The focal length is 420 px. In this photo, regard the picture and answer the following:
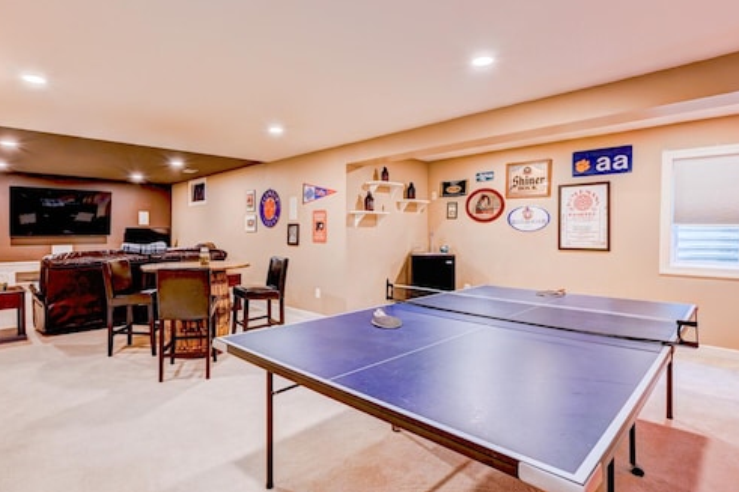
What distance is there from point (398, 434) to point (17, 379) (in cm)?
327

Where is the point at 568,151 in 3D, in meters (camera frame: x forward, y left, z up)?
(5.36, -2.42, 1.18)

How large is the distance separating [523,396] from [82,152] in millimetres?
6827

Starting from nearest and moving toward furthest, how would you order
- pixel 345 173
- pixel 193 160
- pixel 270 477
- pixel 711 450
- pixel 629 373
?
pixel 629 373 → pixel 270 477 → pixel 711 450 → pixel 345 173 → pixel 193 160

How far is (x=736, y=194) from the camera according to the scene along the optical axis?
14.6ft

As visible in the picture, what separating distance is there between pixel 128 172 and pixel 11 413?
6.14 metres

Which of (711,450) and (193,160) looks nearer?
(711,450)

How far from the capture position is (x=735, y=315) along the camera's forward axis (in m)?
4.49

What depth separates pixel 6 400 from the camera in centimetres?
305

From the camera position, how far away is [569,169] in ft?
17.6

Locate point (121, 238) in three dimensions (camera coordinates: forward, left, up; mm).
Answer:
(9154, 5575, 179)

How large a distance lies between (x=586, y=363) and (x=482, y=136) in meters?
2.82

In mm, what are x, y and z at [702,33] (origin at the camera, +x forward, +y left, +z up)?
(2572, -1928, 1243)

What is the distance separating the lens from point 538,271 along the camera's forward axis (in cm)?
567

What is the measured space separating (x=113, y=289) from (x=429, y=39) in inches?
160

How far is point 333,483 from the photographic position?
2193 mm

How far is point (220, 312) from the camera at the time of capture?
4.74 metres

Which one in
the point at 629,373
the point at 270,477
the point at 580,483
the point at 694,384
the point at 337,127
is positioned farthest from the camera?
the point at 337,127

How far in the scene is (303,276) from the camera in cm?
626

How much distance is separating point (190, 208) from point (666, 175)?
8.41 metres

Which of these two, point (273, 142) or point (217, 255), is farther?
point (217, 255)

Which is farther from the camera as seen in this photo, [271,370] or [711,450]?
[711,450]

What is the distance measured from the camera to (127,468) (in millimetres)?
2257
